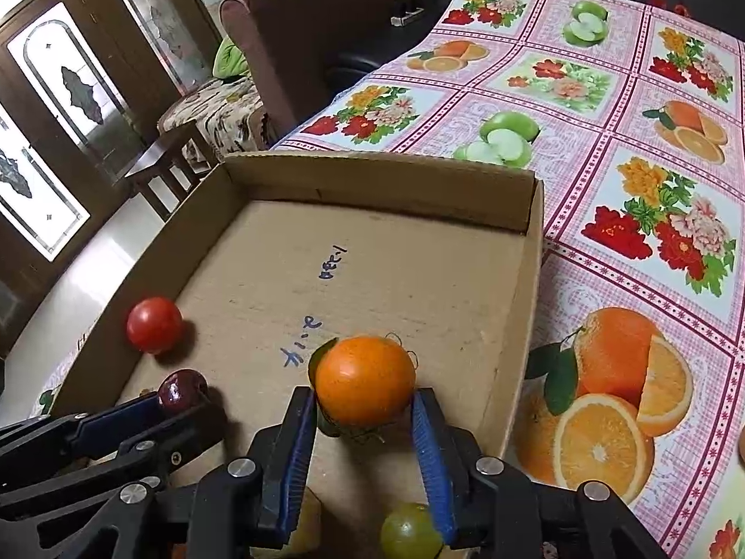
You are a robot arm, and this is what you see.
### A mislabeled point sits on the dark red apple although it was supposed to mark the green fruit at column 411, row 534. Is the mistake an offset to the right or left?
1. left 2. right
1.

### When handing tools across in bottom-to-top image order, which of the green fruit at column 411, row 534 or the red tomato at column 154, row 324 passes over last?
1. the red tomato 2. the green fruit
1.

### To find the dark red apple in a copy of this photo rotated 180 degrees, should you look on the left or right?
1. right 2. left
1.

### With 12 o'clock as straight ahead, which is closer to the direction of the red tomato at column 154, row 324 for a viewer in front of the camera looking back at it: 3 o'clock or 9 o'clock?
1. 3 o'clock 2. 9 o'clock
1.

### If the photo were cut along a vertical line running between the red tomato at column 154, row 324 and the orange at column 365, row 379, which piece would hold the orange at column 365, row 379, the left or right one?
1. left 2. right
2.

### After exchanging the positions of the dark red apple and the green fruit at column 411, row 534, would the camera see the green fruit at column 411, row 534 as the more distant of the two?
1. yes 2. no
1.

